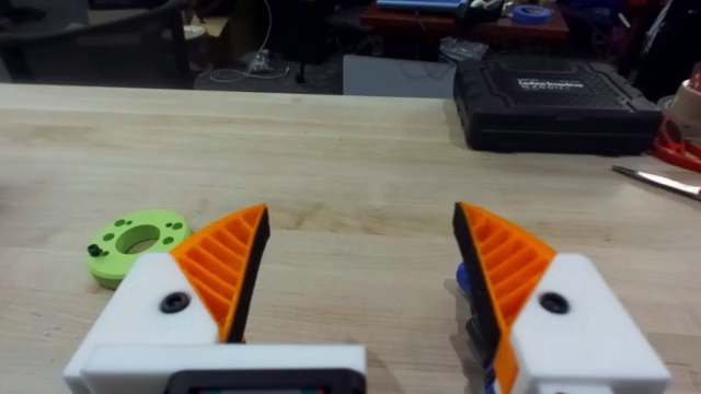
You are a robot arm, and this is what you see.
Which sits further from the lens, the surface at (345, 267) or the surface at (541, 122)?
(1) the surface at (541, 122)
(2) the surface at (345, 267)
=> 1
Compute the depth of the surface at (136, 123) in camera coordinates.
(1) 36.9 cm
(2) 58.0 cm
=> 2
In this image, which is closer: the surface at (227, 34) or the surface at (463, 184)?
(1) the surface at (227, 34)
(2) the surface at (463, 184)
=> 2
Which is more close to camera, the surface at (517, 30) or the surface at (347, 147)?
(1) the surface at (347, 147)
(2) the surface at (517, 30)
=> 1
